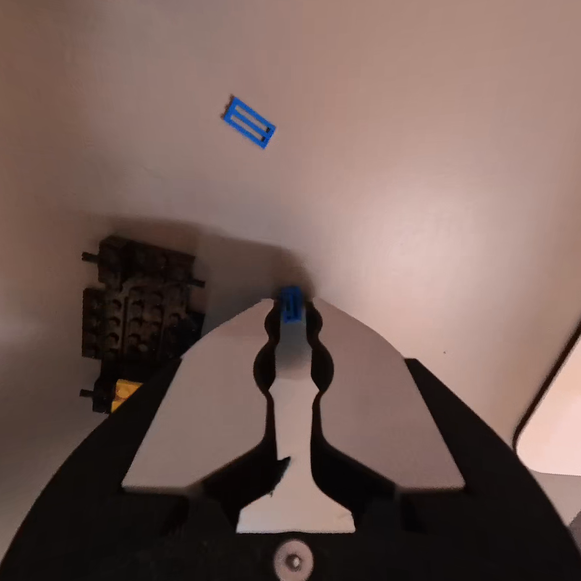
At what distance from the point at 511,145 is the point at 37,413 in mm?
236

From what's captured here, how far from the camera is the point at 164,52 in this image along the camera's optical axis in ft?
0.376

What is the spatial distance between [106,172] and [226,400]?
0.096 meters

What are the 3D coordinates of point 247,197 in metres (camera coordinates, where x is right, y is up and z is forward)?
(-0.016, 0.034, 0.131)

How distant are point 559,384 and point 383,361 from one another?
136 mm

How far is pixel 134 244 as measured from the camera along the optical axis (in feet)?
0.430

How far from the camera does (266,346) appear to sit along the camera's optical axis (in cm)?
9.9

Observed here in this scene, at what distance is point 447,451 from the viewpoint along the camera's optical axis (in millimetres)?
66

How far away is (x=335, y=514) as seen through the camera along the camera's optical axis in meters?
0.201

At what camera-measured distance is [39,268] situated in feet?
0.447

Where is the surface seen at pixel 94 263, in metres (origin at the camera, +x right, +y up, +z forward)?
(-0.072, 0.009, 0.126)

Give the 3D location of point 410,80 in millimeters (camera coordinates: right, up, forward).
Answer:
(40, 69, 120)

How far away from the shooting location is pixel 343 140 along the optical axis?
0.413 feet

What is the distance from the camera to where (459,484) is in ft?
0.197

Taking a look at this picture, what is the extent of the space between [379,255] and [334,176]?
36mm

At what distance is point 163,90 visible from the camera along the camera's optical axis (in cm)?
11.8

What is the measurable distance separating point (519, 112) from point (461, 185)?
2.9cm
